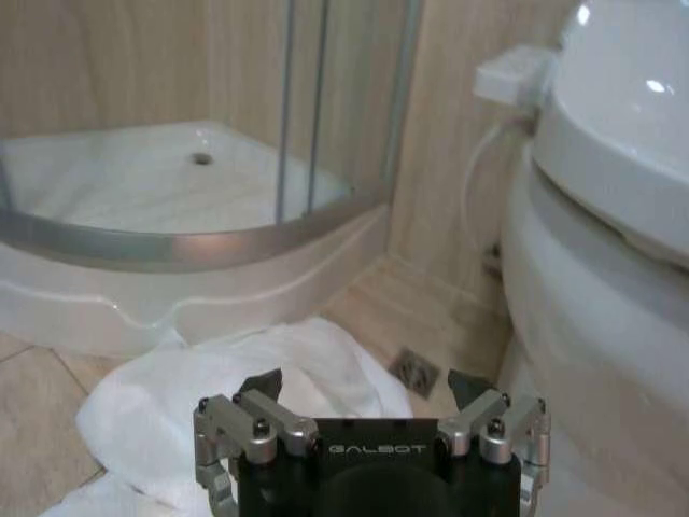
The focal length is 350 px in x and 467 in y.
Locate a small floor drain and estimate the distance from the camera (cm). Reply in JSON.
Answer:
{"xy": [415, 372], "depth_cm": 81.4}

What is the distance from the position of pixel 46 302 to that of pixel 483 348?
0.973 metres

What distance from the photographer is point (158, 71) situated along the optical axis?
4.148ft

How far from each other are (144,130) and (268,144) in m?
0.447

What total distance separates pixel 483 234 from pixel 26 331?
3.576ft

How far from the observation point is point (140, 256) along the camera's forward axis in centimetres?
65.6

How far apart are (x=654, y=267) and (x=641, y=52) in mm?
281

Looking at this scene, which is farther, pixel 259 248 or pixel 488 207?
pixel 488 207

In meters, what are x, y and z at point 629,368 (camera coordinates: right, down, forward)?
(0.230, 0.064, 0.282)

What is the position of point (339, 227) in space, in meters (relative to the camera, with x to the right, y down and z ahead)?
(-0.019, -0.073, 0.918)

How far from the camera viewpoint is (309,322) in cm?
77.5

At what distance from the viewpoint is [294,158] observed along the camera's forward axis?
30.05 inches

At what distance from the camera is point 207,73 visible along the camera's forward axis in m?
1.408

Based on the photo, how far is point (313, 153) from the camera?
2.527 feet

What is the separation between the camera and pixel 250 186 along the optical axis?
1178 millimetres

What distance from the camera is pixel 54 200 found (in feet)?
2.834

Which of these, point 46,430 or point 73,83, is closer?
point 46,430
